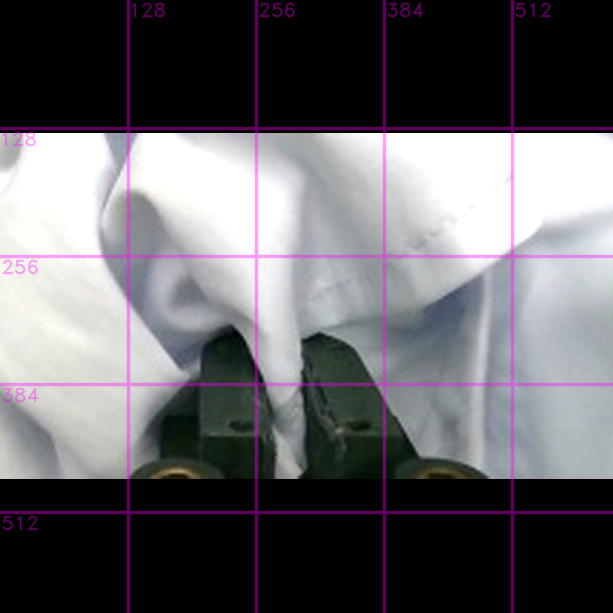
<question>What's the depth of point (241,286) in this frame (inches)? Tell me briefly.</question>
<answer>3.8 inches, roughly.</answer>
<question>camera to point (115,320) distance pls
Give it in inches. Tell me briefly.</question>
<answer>The depth is 3.5 inches.</answer>
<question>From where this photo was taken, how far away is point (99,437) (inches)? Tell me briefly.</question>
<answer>3.5 inches or so.</answer>
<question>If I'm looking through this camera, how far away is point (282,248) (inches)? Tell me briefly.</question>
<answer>About 4.0 inches from the camera.</answer>
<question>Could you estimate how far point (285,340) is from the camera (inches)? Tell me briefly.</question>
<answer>Point (285,340) sits about 3.9 inches away.</answer>
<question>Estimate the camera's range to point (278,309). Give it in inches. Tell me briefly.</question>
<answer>Around 3.9 inches.</answer>
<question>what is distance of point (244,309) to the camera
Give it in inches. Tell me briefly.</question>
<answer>Around 3.8 inches.</answer>
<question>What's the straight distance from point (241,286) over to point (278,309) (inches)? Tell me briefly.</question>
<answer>~0.3 inches</answer>
